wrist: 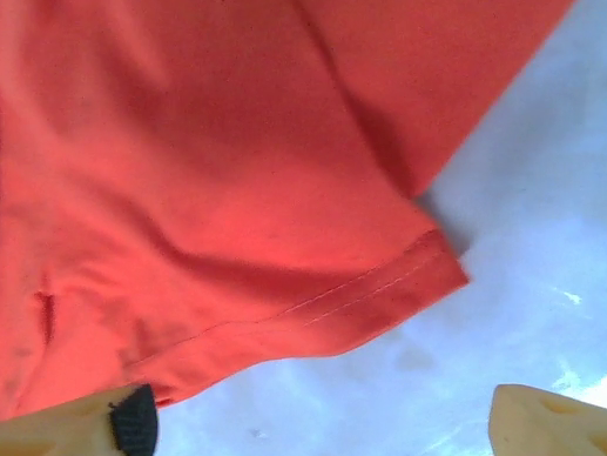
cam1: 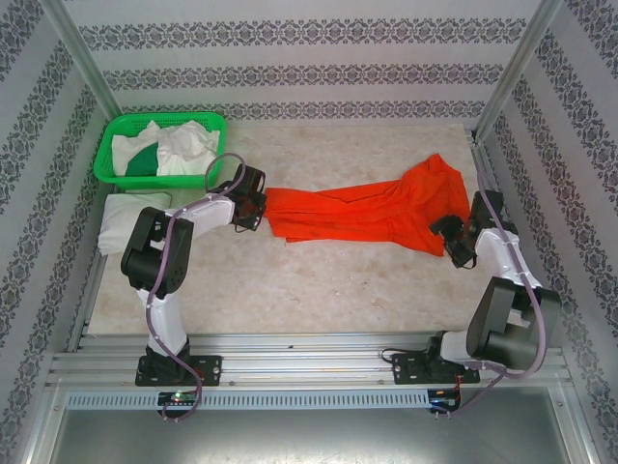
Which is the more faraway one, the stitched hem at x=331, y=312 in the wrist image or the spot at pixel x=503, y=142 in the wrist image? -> The more distant is the stitched hem at x=331, y=312 in the wrist image.
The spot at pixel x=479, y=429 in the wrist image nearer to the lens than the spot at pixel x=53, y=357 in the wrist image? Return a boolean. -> true
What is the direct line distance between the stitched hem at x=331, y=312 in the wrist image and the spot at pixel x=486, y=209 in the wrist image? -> I'd say 2.3 inches.
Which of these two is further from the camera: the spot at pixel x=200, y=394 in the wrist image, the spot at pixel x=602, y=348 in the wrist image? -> Looks like the spot at pixel x=200, y=394 in the wrist image.
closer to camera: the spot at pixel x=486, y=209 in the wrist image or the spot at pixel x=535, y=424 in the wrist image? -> Looks like the spot at pixel x=535, y=424 in the wrist image.
